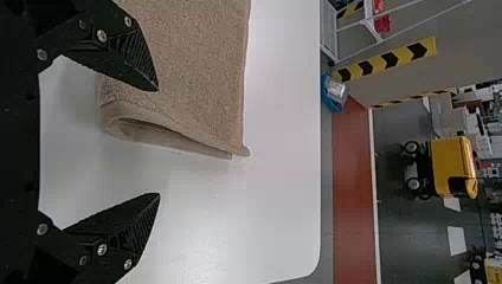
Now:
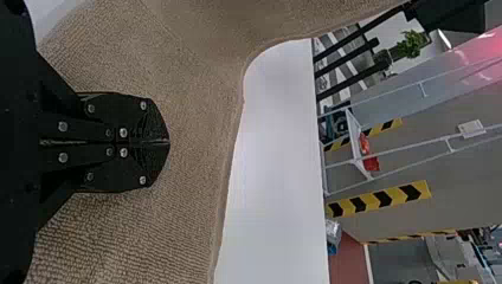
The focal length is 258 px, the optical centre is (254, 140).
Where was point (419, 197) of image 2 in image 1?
[425, 54]
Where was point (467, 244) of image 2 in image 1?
[472, 116]
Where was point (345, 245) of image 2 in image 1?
[350, 108]
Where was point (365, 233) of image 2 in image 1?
[370, 97]
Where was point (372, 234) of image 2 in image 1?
[377, 98]
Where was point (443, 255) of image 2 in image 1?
[444, 122]
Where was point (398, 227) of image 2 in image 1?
[401, 89]
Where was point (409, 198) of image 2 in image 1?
[414, 56]
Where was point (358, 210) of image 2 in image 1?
[365, 73]
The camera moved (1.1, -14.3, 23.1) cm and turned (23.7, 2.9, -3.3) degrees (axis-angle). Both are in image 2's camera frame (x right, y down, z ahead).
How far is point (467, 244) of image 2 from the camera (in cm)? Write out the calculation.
Match in image 1: (472, 116)
Lens distortion: small
Corrected for the turn = (472, 116) rotated by (-23.7, -2.9, 3.3) degrees = (460, 237)
Shift in x = 460 − 467 = -7 px, too small to triangulate
Depth by eye ≈ 678.7 cm
